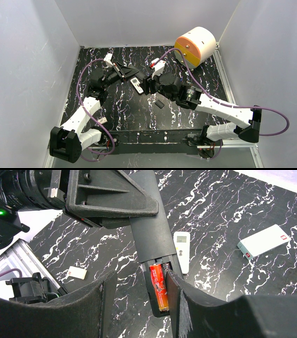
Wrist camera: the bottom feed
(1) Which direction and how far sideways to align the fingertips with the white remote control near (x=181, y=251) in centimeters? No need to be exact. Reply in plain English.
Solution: Looks like 11 centimeters right.
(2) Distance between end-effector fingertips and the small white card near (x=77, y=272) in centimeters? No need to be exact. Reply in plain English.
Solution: 40 centimeters, roughly.
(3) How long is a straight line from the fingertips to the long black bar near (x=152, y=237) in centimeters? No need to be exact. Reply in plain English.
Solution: Around 4 centimeters to the long black bar near (x=152, y=237).
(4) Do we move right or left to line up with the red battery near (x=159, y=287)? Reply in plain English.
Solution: Right for the red battery near (x=159, y=287).
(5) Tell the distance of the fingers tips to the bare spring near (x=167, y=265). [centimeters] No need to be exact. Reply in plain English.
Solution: It measures 3 centimeters.
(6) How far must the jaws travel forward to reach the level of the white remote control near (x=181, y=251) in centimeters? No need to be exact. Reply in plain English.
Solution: I'd say 21 centimeters.
